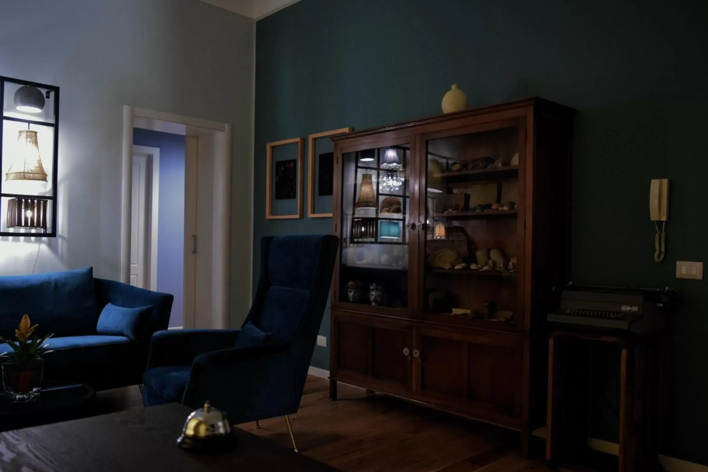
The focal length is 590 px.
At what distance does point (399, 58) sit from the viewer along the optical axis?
13.8 ft

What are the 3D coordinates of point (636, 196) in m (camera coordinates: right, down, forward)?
(1.43, -0.20, 2.99)

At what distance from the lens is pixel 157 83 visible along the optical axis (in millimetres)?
4839

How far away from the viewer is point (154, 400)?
2818mm

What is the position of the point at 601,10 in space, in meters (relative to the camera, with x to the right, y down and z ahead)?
(1.31, -1.20, 3.14)

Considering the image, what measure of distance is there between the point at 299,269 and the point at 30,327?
4.29 feet

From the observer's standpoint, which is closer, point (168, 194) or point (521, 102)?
point (521, 102)

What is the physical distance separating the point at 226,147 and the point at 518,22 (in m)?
2.79

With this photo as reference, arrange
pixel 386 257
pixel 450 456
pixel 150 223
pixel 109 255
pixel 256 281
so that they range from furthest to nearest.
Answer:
1. pixel 150 223
2. pixel 256 281
3. pixel 109 255
4. pixel 386 257
5. pixel 450 456

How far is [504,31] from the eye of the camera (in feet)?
11.7

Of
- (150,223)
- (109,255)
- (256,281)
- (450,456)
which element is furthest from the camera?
(150,223)

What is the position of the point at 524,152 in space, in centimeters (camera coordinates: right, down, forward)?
(87, -43, 301)

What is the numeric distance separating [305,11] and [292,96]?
0.71 m

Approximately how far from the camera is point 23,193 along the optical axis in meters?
4.07

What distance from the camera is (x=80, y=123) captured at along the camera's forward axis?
439cm

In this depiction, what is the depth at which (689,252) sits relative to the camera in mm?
2820

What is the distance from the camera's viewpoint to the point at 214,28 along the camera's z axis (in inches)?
205

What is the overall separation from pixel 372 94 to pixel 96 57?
2144 millimetres

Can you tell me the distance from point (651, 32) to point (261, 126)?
3384 mm

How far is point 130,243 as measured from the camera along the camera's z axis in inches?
199

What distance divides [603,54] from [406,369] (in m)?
2.08

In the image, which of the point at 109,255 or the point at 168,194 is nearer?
the point at 109,255

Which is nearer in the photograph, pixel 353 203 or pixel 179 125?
pixel 353 203
